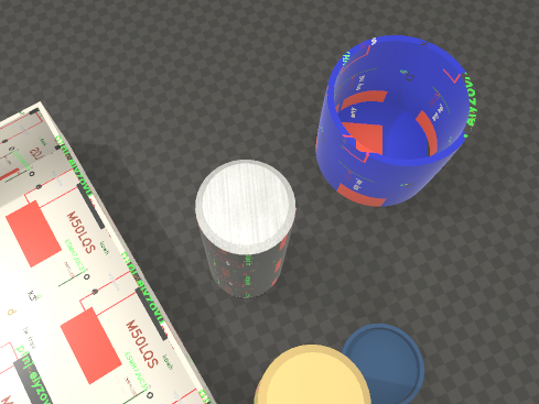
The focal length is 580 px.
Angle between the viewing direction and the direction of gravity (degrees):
19°
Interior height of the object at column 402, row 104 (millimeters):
80 mm
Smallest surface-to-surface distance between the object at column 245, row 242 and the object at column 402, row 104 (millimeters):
61 mm
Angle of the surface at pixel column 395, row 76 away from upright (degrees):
1°
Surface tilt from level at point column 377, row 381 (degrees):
0°
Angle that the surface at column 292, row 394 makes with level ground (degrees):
0°
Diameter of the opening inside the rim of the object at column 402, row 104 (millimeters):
88 mm
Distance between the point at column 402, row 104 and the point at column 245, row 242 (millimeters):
228 mm
